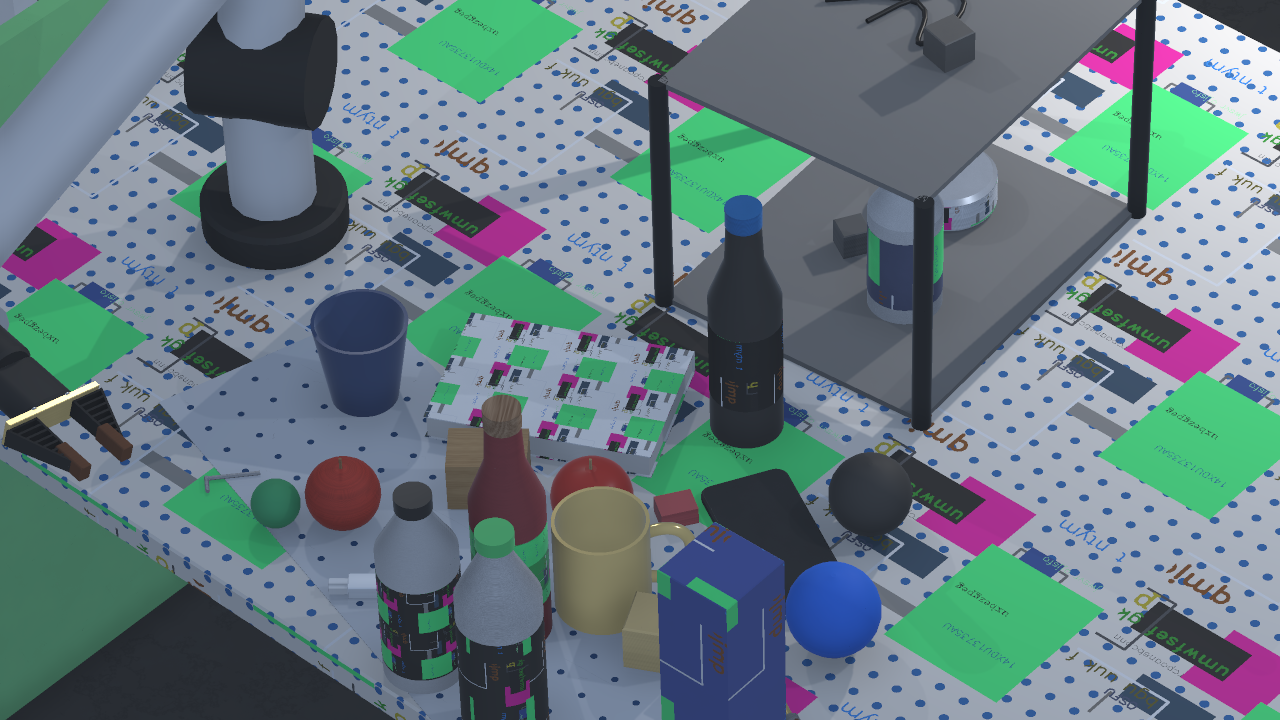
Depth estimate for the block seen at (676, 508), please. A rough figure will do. 4.3 metres
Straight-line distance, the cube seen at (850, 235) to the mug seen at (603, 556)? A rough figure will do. 0.5 metres
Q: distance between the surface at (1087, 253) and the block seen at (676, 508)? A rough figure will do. 0.5 metres
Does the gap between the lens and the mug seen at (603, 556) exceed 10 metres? no
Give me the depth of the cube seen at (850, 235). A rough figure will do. 4.5 metres
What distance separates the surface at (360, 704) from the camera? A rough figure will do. 5.0 metres
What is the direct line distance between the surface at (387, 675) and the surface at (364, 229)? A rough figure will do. 0.5 metres
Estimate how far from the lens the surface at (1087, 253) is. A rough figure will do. 4.5 metres
